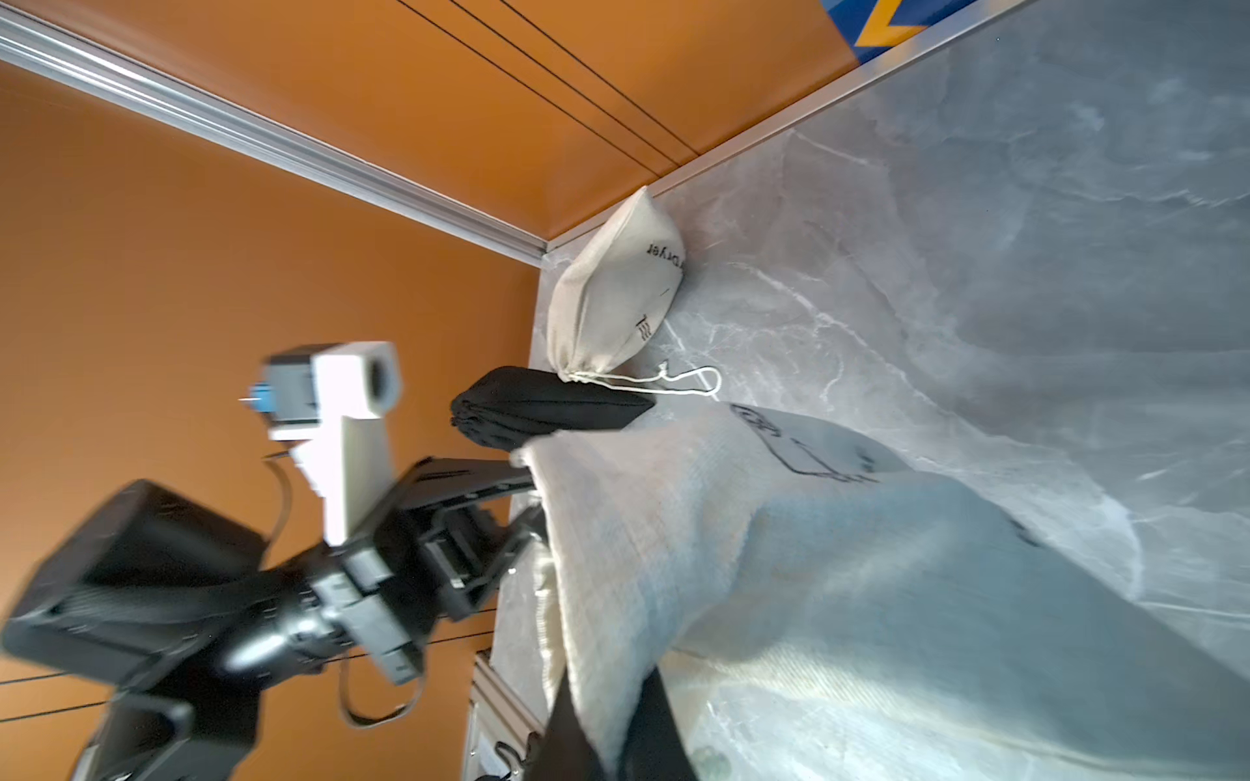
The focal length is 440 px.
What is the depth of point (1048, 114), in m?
0.298
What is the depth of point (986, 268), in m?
0.311
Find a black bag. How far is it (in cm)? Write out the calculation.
Position in the image: (518, 405)
Edge pixels: (454, 400), (623, 426)
Size in pixels = sqrt((623 - 454)^2 + (426 - 400)^2) = 171 px
Real size ≈ 20.1 cm
Depth = focal length * real size / size in pixels = 440 * 20.1 / 171 = 51.7 cm
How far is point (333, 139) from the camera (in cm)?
64.5
